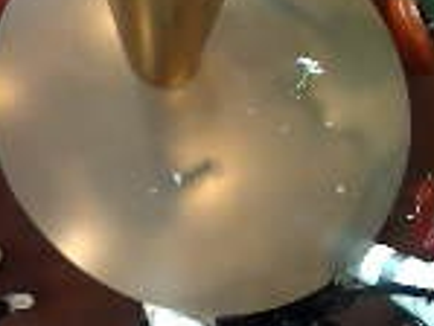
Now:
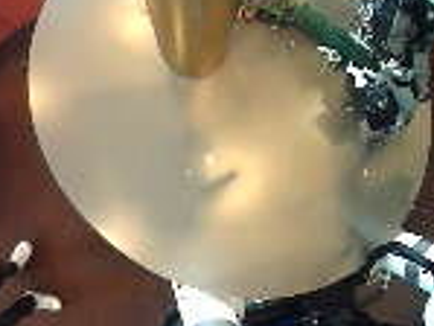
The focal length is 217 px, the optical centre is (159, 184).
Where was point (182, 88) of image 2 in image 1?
[148, 96]
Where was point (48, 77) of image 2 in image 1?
[6, 78]
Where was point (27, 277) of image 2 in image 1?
[0, 279]
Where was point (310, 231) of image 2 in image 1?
[281, 246]
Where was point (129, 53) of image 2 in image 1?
[92, 56]
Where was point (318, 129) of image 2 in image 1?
[294, 142]
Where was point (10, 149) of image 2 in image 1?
out of view
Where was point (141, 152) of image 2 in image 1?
[104, 165]
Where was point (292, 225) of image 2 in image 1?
[264, 241]
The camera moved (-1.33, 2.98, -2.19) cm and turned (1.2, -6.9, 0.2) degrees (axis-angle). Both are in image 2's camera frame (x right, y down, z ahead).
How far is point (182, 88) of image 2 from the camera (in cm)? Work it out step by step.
Same point in image 1: (148, 96)
Lens distortion: too large to triangulate
Estimated depth ~ 32.3 cm
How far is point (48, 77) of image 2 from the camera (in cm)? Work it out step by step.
Same point in image 1: (6, 78)
Lens distortion: too large to triangulate
Estimated depth ~ 34.2 cm
